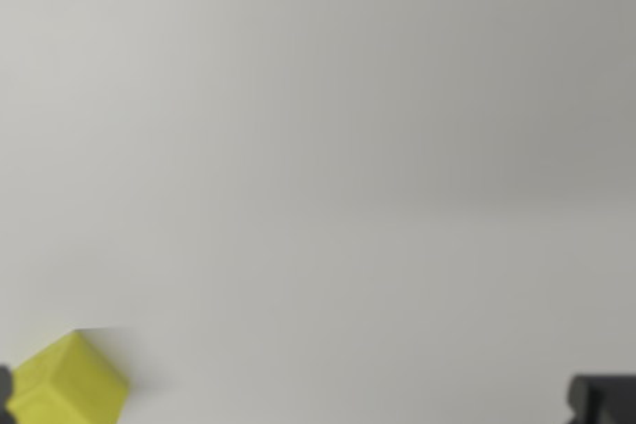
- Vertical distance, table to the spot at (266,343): 0.0 cm
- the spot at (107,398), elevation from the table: 2.4 cm
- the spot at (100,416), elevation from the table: 4.0 cm
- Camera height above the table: 38.5 cm
